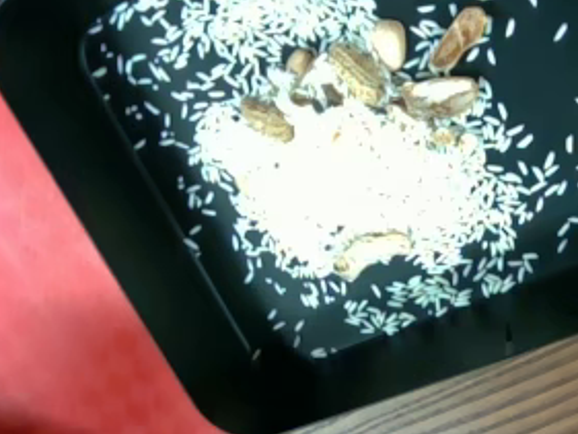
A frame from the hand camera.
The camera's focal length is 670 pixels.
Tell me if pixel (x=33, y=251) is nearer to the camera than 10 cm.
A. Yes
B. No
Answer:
B.
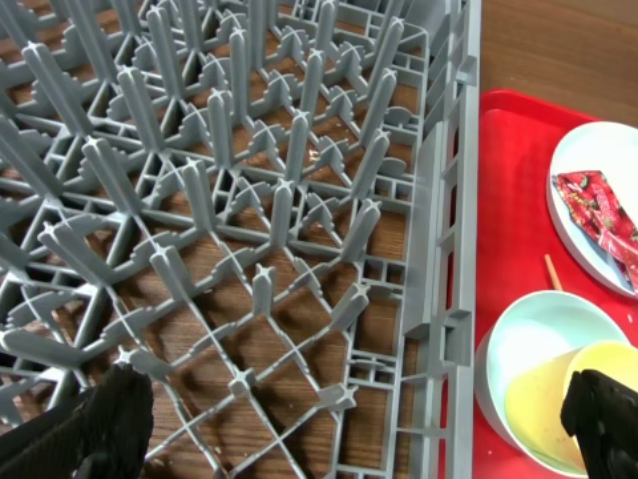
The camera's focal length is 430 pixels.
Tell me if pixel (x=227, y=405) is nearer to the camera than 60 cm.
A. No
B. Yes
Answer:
B.
